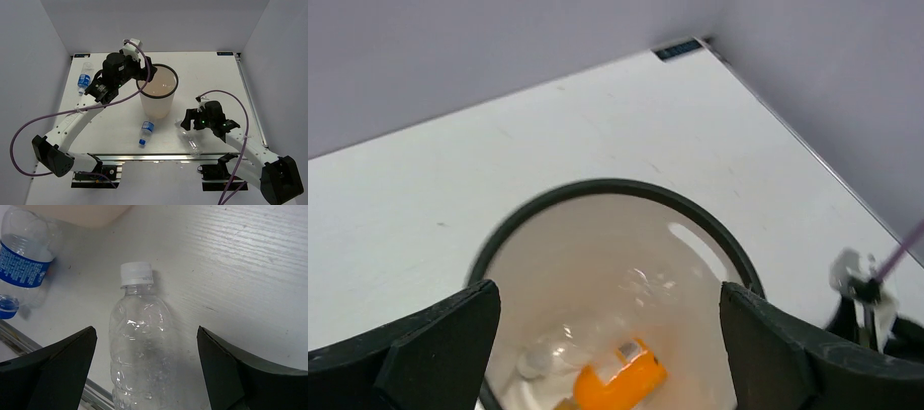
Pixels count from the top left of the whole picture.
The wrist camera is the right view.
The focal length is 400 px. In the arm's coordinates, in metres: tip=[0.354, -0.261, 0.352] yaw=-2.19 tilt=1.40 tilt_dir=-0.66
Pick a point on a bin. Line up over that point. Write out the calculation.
Bin: pixel (610, 187)
Going straight down, the gripper lands at: (556, 407)
Offset right in the picture ≈ 0.015 m
Offset up in the picture ≈ 0.117 m
Picture right, in the arm's axes = (cos(yaw), sin(yaw)) = (cos(-2.19), sin(-2.19)) = (-0.580, -0.814)
Picture up, in the arm's axes = (-sin(yaw), cos(yaw)) = (0.814, -0.580)
Move = offset right * picture right + offset up * picture up = 0.015 * (-0.580, -0.814) + 0.117 * (0.814, -0.580) = (0.087, -0.080) m
New position = tip + move = (0.354, -0.261) + (0.087, -0.080) = (0.441, -0.341) m
Length of the move = sqrt(0.087^2 + (-0.080)^2) = 0.118 m
Lined up before the move (within 0.02 m)? 0.118 >= 0.02, so no
